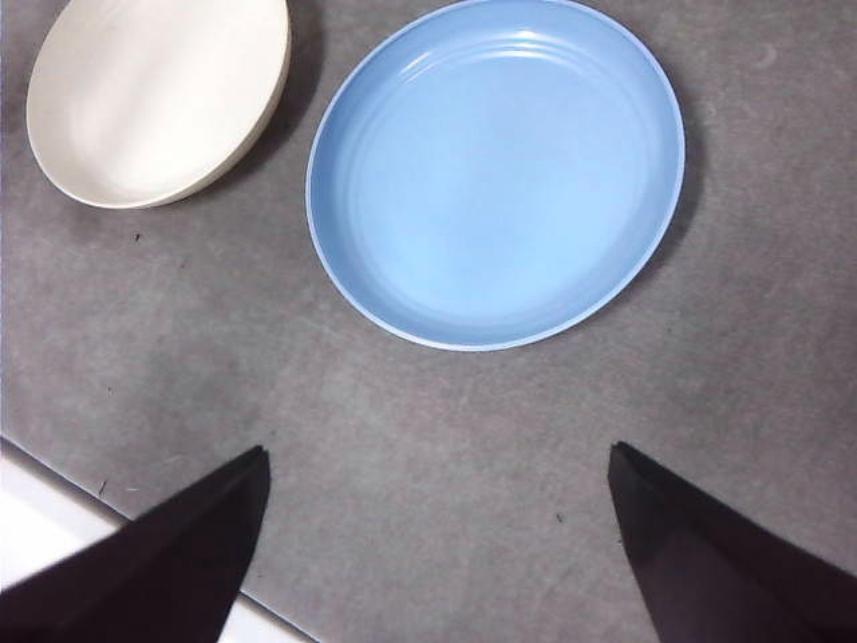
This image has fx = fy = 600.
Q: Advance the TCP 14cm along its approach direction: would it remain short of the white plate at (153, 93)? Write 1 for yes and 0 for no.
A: 1
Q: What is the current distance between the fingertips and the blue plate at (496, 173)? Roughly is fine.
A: About 24cm.
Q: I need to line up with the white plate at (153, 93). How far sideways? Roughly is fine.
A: 20cm to the left.
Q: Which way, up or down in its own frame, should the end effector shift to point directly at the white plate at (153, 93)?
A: Up.
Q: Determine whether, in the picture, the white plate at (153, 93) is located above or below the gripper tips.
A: Above.
